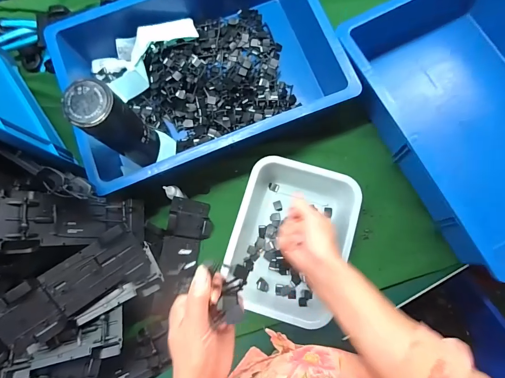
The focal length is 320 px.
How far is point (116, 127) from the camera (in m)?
0.445
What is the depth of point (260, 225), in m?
0.507
